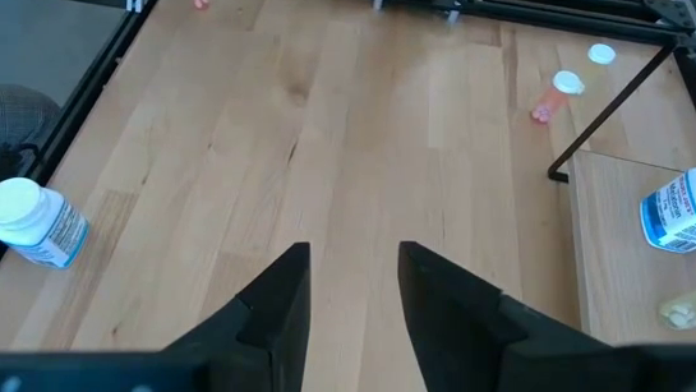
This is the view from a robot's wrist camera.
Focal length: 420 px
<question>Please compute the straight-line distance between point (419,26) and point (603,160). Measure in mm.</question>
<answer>roughly 297 millimeters</answer>
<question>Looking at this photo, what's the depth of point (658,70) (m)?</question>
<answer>roughly 0.562 meters</answer>
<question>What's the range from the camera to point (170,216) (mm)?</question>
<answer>roughly 387 millimeters</answer>
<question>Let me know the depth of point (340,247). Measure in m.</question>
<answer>roughly 0.389 meters</answer>
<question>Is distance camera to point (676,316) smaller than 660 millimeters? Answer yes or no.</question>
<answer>yes</answer>
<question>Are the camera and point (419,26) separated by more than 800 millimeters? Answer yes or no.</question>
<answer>no</answer>
